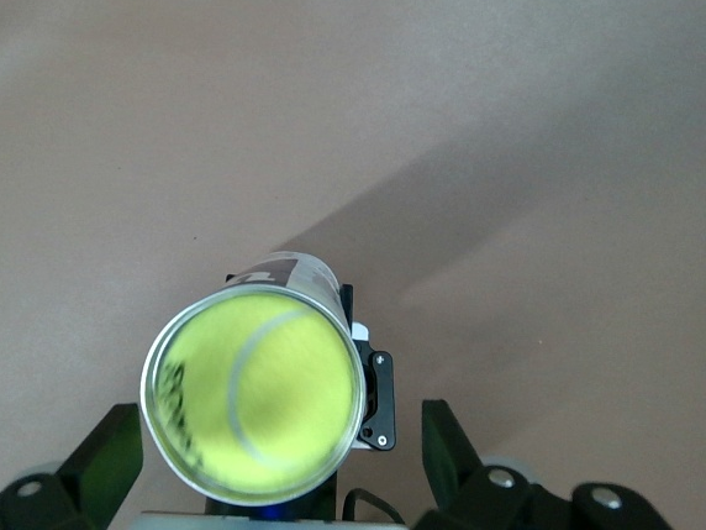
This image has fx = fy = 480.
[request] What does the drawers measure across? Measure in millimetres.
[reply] I don't see any drawers in this image.
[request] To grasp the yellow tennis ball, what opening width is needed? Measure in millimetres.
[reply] 66 millimetres
